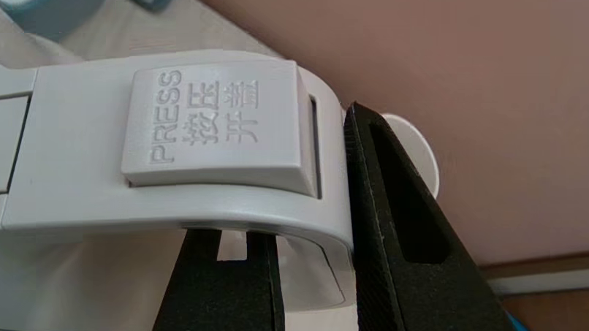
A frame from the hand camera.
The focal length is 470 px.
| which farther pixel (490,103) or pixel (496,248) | pixel (496,248) |
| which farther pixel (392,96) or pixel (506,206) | pixel (506,206) |
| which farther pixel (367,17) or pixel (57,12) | pixel (367,17) |
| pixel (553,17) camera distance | 14.9 in |
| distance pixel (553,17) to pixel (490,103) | 4.4 in |
